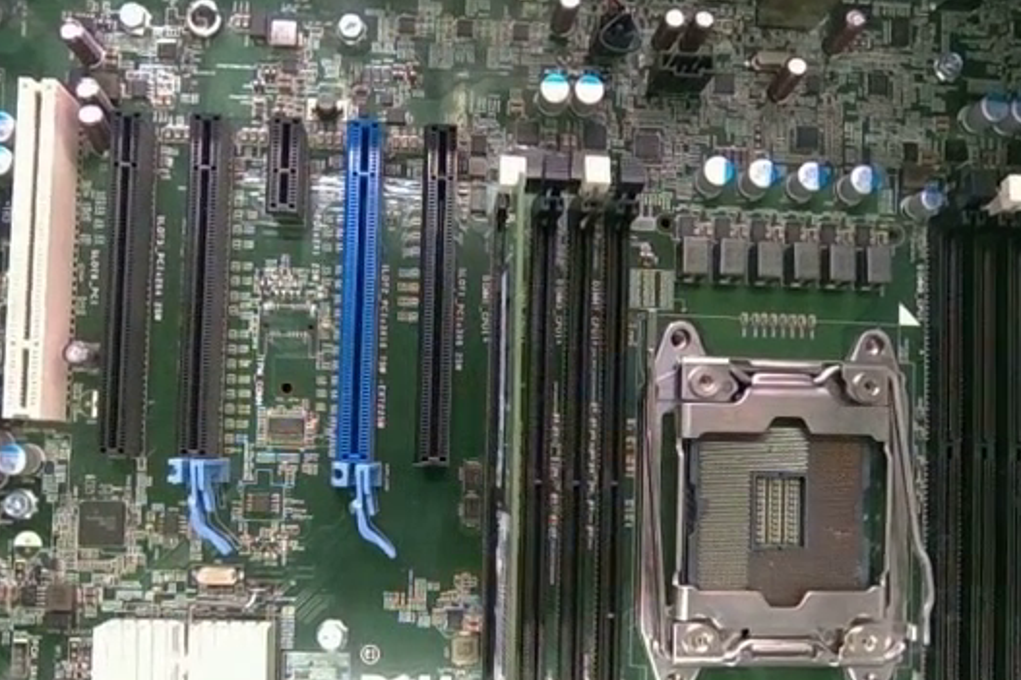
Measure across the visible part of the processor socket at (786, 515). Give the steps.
True span ~ 8.3 cm
Edge pixels: (786, 361), (786, 665)
Apparent span = 665 - 361 = 304 px
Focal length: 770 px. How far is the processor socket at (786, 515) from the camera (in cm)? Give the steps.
Distance = focal length * true span / apparent span = 770 * 8.3 / 304 = 21.0 cm
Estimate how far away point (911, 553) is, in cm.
21.2
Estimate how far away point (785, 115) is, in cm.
21.6
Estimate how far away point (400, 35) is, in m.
0.210
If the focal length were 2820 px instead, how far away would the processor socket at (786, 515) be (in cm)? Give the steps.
Distance = focal length * true span / apparent span = 2820 * 8.3 / 304 = 77.0 cm
